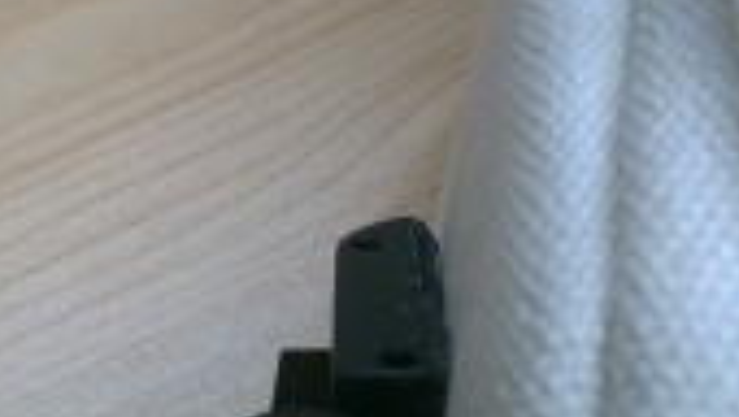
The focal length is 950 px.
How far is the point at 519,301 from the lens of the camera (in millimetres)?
79

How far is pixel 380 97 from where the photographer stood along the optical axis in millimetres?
202

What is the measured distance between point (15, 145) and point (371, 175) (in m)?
0.065

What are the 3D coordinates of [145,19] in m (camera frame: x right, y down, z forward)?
(-0.046, -0.038, 0.201)

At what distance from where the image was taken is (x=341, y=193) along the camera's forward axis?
18.2 cm

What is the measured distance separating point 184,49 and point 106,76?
0.018 meters

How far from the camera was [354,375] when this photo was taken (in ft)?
0.285

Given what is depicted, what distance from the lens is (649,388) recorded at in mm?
69

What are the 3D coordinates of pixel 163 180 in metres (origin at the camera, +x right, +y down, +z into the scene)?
(-0.037, -0.005, 0.174)

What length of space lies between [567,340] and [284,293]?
0.095m

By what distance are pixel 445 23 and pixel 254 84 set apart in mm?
53

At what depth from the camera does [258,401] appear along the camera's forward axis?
14.8 cm

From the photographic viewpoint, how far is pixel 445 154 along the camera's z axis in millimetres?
196

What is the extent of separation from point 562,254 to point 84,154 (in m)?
0.118

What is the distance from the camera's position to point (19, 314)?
149mm

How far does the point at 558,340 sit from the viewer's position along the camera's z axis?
7.4 centimetres

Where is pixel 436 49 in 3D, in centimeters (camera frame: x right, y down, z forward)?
(1.5, -3.5, 21.7)
